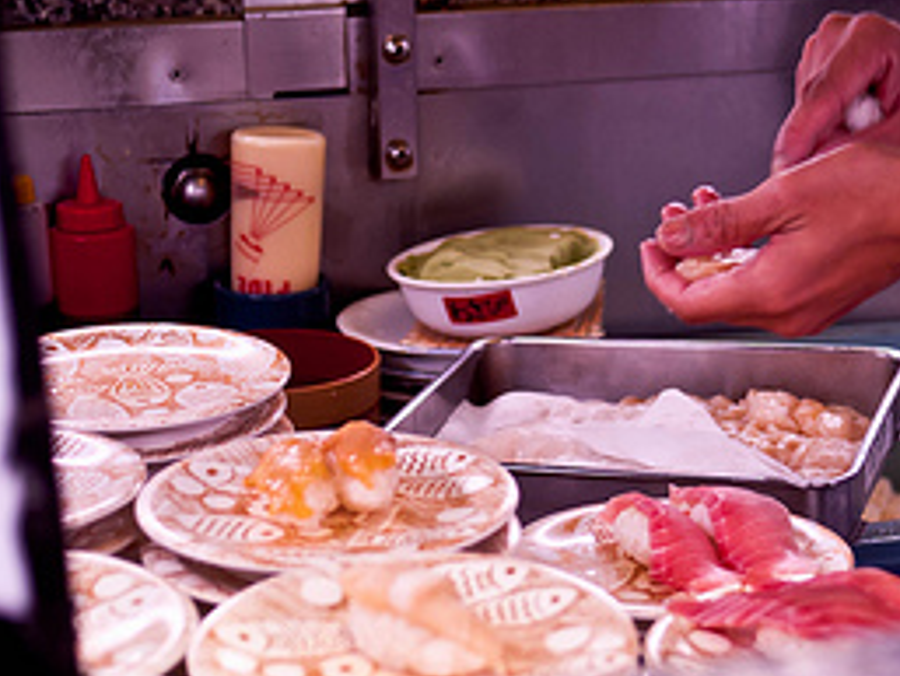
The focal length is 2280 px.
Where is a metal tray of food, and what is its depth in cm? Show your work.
Location: (691, 376)
Edge pixels: (414, 397), (898, 418)
Size in the image = √((898 − 414)² + (418 − 397)²) = 484 px
Actual size ≈ 25.6 cm
Distance from the camera = focal length × actual size ÷ size in the image = 2280 × 25.6 ÷ 484 = 120.6 cm
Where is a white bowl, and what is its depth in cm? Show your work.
Location: (502, 295)
Edge pixels: (407, 302), (600, 285)
Size in the image = √((600 − 407)² + (302 − 285)²) = 194 px
Actual size ≈ 10.3 cm
Distance from the camera = focal length × actual size ÷ size in the image = 2280 × 10.3 ÷ 194 = 121.1 cm
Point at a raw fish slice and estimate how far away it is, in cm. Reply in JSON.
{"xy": [814, 607], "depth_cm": 76.1}
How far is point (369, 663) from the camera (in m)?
0.72
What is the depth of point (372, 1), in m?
1.27
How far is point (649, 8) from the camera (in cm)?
135.9
